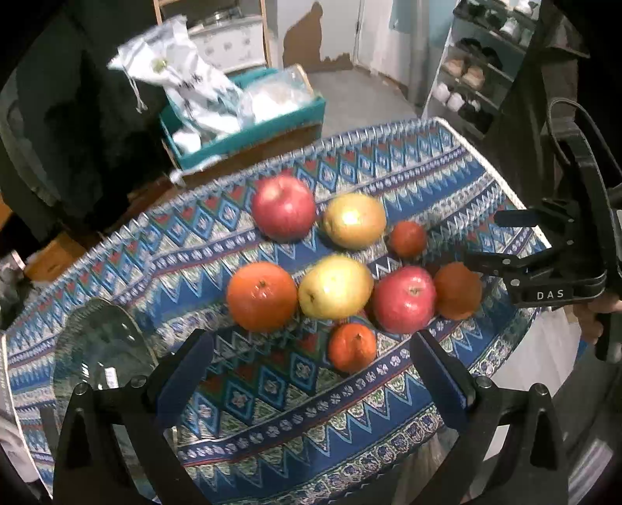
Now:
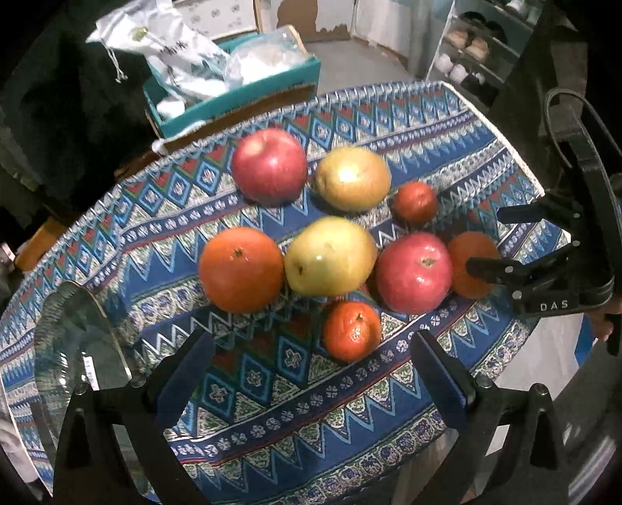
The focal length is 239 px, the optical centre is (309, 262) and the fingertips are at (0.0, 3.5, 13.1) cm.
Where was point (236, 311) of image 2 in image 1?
[256, 331]
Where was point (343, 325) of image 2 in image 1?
[346, 342]
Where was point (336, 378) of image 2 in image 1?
[339, 387]
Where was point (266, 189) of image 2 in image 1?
[283, 231]
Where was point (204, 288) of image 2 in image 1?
[230, 312]
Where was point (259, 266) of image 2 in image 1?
[277, 295]
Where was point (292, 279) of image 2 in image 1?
[304, 306]
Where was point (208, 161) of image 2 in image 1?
[229, 200]
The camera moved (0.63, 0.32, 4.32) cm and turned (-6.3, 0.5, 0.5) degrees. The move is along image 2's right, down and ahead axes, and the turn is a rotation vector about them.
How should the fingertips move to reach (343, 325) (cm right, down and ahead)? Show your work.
Same point in image 1: (346, 342)
Lens distortion: too large to triangulate
Estimated depth ≈ 16.2 cm
Right of the camera ≈ 2.4 cm
Down from the camera ≈ 4.4 cm
Offset = (right, down, depth) - fingertips = (2.4, 4.4, 16.2) - (0.0, 3.5, 13.1) = (2.4, 0.9, 3.1) cm
Between the fingers? no
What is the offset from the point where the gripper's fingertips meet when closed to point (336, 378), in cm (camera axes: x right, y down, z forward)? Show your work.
Same point in image 1: (339, 387)
Lens distortion: too large to triangulate
Estimated depth ≈ 18.2 cm
Right of the camera ≈ 2.2 cm
Down from the camera ≈ 9.7 cm
Offset = (right, down, depth) - fingertips = (2.2, 9.7, 18.2) - (0.0, 3.5, 13.1) = (2.2, 6.2, 5.1) cm
Between the fingers? no
